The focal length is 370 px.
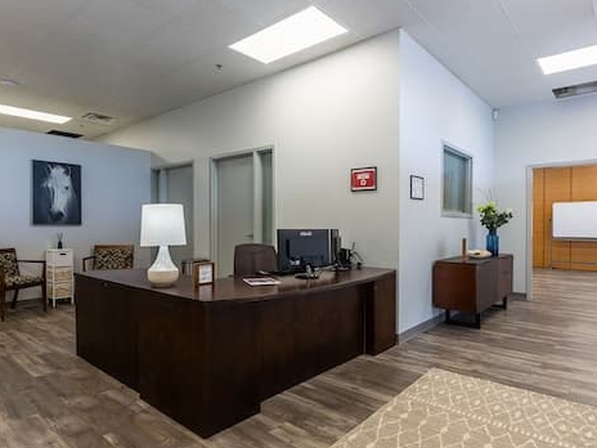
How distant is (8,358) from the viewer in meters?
3.43

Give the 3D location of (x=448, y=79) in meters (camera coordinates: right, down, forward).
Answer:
(1.94, -1.87, 4.79)

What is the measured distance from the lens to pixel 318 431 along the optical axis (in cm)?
218

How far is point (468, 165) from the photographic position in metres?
5.50

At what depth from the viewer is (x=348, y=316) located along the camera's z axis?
336cm

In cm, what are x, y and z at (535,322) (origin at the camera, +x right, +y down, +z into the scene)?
(299, 124, 458)

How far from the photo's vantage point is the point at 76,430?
2.22 metres

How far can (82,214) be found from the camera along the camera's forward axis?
20.7 ft

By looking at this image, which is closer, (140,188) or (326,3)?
(326,3)

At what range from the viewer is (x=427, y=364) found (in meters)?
3.22

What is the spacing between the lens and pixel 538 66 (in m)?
4.60

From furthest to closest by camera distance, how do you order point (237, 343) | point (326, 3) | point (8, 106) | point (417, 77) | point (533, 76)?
1. point (8, 106)
2. point (533, 76)
3. point (417, 77)
4. point (326, 3)
5. point (237, 343)

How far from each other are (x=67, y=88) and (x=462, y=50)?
5.38m

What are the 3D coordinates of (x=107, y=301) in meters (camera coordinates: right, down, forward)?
(-1.54, 0.63, 3.07)

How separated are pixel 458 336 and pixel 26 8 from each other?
5.34 m

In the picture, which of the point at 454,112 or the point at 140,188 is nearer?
the point at 454,112

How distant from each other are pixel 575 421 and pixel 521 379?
674mm

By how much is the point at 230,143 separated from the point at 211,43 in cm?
159

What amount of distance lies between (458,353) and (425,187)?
5.94 feet

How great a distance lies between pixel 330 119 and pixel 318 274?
1.91 meters

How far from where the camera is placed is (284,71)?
187 inches

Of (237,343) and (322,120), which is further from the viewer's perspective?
(322,120)

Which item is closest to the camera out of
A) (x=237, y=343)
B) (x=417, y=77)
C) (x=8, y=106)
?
(x=237, y=343)
